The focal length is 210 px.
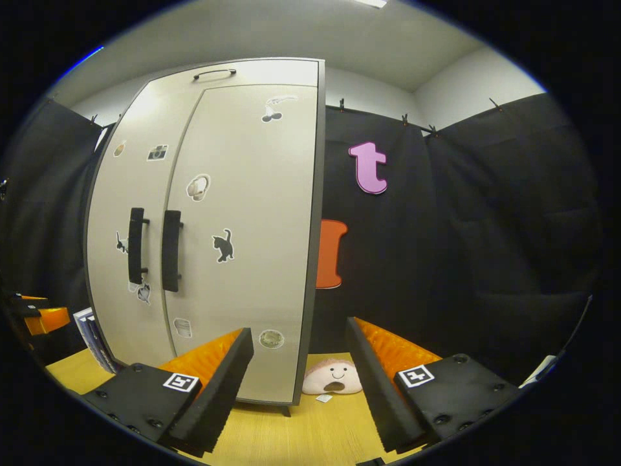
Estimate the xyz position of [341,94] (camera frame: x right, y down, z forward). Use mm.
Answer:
(329, -1473, 1510)

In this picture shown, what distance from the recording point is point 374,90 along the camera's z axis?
1.610 m

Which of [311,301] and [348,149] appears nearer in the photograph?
[311,301]

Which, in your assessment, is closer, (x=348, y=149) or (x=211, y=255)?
(x=211, y=255)

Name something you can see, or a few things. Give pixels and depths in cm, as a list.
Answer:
- cabinet (240,213): 32.2 cm
- small plush toy (331,377): 50.9 cm

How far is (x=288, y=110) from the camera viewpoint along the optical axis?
1.164ft

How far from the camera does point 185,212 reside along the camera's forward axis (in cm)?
30.0

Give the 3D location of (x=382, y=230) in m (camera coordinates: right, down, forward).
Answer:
(0.339, -0.017, 0.927)

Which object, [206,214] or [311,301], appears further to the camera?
[311,301]

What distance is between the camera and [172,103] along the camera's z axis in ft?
1.001

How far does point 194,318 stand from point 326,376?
0.491 meters

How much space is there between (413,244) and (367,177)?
43.3 centimetres

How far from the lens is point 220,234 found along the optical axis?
1.022 ft

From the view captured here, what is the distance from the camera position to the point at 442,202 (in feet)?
3.090

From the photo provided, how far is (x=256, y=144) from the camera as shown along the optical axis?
336 mm

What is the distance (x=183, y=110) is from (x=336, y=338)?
1.115 meters

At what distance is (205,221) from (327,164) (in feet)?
2.464

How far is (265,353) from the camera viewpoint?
1.045 feet
